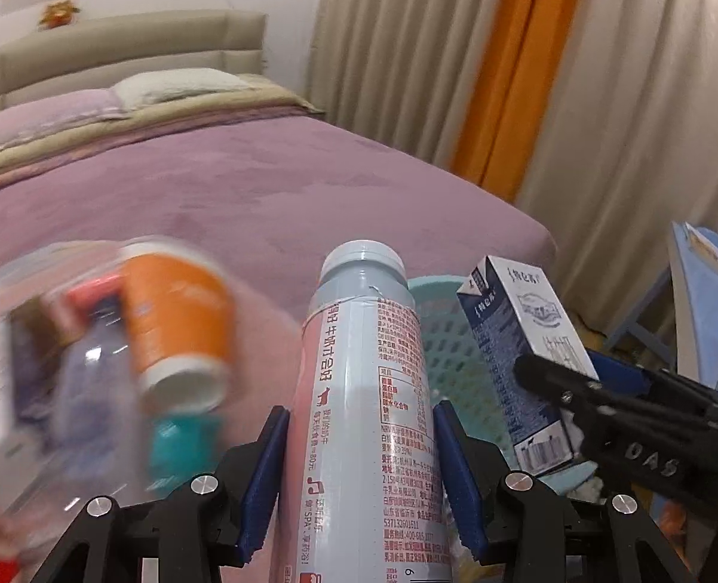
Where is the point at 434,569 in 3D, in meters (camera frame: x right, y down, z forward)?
(0.018, 0.065, 0.067)

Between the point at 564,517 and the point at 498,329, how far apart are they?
145mm

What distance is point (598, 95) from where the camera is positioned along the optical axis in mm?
1194

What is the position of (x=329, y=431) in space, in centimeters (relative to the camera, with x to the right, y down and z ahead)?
(-0.8, 3.7, 9.2)

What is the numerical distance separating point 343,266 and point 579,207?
171.0cm

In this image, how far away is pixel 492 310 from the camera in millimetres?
203

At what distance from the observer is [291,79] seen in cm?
233.7

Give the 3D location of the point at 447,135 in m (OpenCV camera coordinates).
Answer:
(0.461, -0.833, 1.781)

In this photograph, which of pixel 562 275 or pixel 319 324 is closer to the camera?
pixel 319 324

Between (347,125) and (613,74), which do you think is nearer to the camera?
(613,74)

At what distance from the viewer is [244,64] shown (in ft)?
6.19

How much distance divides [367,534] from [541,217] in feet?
5.99

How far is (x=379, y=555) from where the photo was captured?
0.07 metres

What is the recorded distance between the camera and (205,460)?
17.0 centimetres

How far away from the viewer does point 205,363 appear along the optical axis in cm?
19.0

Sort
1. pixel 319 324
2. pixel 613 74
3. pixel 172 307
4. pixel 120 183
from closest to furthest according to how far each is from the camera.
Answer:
pixel 319 324 < pixel 172 307 < pixel 120 183 < pixel 613 74

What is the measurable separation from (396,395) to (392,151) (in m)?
1.50

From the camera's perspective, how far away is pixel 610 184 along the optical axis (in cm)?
131.1

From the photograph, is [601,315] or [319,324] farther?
[601,315]

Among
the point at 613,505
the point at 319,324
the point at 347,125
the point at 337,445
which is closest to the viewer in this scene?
the point at 613,505

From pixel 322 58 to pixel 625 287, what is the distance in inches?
92.39

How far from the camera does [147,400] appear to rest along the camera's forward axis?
177 millimetres

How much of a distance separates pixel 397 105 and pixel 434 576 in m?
2.21
